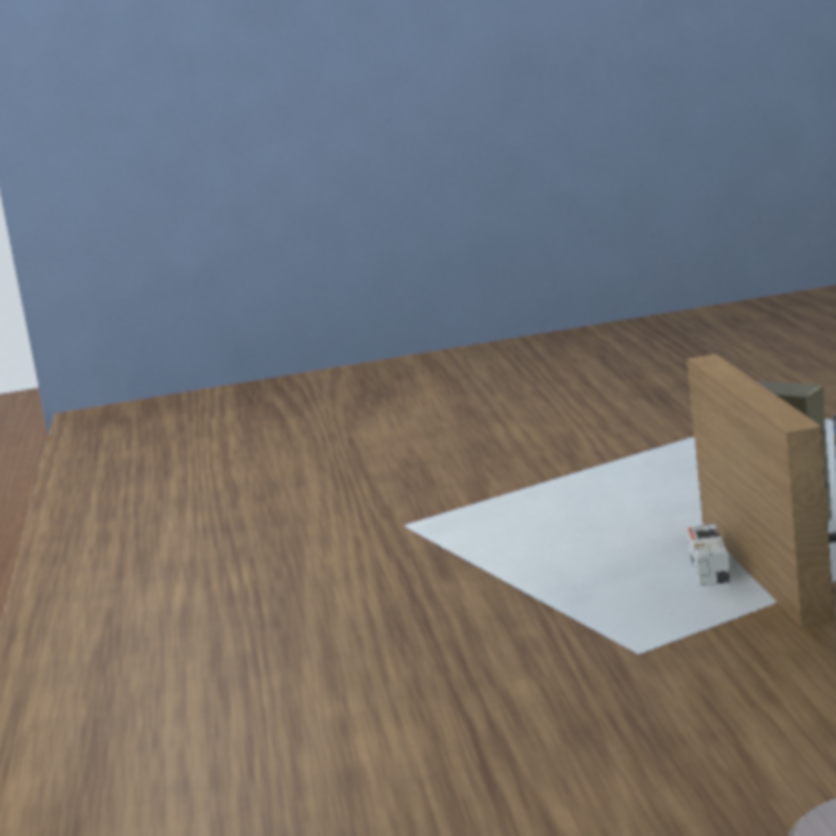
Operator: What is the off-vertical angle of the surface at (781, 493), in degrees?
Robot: About 0 degrees
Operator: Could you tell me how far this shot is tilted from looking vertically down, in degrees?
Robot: About 74 degrees
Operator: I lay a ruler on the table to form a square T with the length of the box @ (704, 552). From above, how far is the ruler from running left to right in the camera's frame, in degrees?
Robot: About 4 degrees
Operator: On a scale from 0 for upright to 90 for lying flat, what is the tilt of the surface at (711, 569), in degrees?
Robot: About 0 degrees
